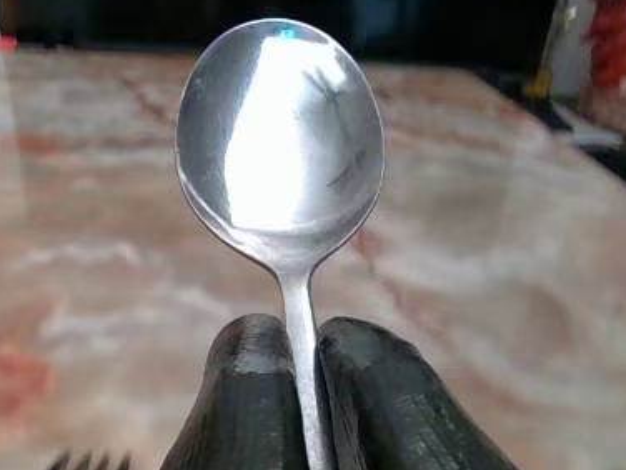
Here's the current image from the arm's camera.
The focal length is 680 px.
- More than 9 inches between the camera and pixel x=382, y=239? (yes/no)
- yes
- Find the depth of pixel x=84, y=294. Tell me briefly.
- Roughly 10.9 inches.
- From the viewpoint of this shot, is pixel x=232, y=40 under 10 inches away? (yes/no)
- yes
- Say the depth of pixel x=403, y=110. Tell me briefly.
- Roughly 24.4 inches.
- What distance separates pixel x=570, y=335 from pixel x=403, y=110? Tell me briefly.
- Around 14.6 inches.
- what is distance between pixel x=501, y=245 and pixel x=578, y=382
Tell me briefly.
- approx 4.6 inches
